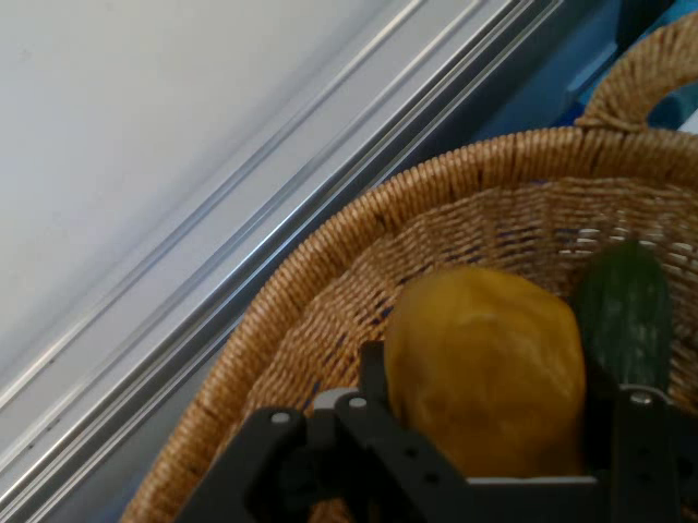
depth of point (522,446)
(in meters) 0.142 m from the camera.
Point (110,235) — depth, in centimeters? It's 43.7 cm away.
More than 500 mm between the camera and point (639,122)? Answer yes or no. no
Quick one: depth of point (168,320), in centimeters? I'd estimate 40.1 cm.
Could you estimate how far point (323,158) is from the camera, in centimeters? I'd estimate 42.6 cm.
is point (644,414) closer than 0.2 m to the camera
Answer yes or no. yes
